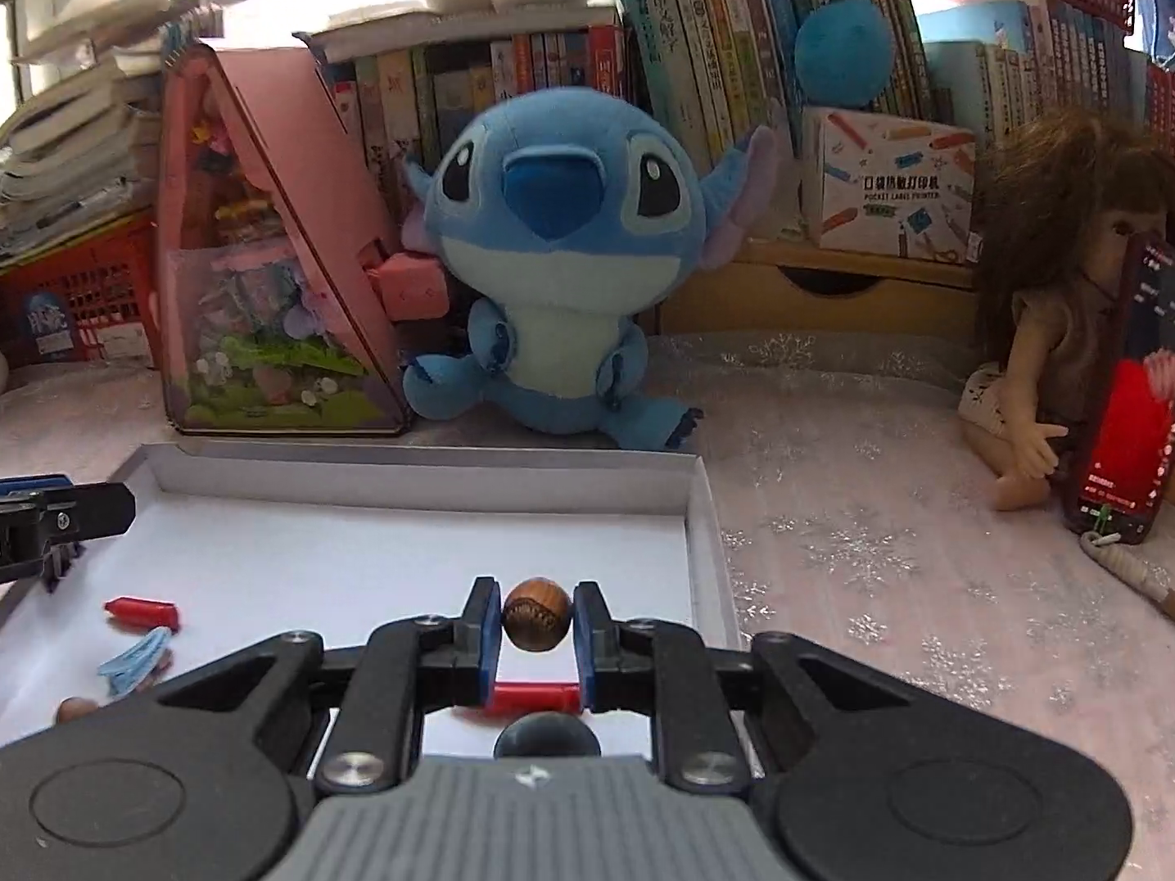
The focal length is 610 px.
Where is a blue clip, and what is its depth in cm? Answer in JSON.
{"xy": [133, 659], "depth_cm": 19.0}
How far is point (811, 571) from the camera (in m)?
0.237
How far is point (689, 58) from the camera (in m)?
0.358
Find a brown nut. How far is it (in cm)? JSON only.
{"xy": [536, 614], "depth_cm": 12.8}
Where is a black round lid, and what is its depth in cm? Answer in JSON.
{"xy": [547, 738], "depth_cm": 16.9}
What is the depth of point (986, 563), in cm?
22.5
